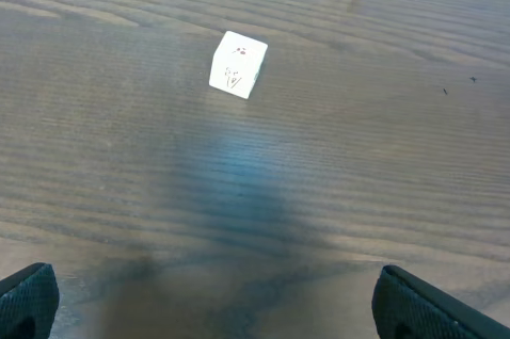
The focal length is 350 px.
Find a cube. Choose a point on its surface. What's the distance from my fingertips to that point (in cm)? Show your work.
Where the fingertips would meet: pixel (209, 282), depth ≈ 9.5 cm
Cube: pixel (239, 52), depth ≈ 23.1 cm
Ahead = object depth - fingertip depth = 23.1 - 9.5 = 13.6 cm
Right of the fingertips ≈ 1.8 cm
Down from the fingertips ≈ -10.5 cm
Distance = sqrt(ahead^2 + right^2 + down^2) = sqrt(13.6^2 + 1.8^2 + (-10.5)^2) = 17.3 cm
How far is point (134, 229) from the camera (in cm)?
19.3
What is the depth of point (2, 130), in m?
0.213
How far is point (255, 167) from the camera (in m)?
0.223
